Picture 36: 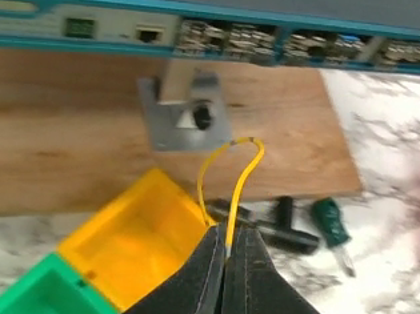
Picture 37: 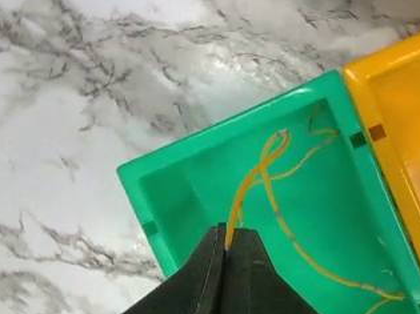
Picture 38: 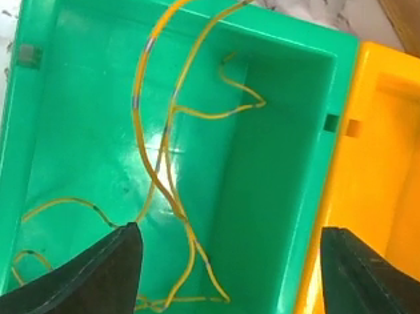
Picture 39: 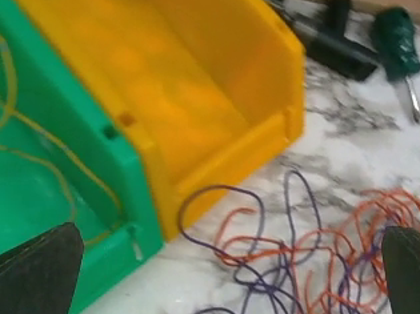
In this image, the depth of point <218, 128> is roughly 34.9 cm.
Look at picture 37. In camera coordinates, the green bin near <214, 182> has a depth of 33.5 cm.
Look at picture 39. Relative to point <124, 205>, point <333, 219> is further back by 9.6 cm.
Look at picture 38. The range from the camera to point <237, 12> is 18.3 cm.
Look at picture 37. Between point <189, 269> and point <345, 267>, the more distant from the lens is point <345, 267>.
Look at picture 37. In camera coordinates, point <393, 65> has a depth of 23.4 cm.
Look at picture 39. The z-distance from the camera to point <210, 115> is 35.1 cm.
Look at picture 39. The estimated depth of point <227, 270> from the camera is 31.8 cm.
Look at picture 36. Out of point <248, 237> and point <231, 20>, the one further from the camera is point <231, 20>.
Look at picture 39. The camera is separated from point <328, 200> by 36.2 cm.
